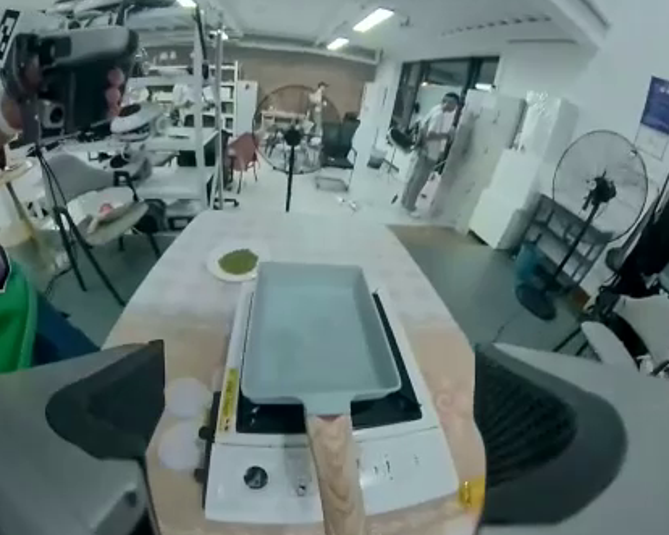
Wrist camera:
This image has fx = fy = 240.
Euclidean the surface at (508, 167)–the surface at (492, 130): 0.6 metres
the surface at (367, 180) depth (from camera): 4.6 metres
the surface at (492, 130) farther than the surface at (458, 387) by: 2.0 metres
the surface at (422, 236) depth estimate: 2.8 metres
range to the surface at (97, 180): 1.0 metres
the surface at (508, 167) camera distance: 2.3 metres
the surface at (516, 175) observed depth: 2.2 metres
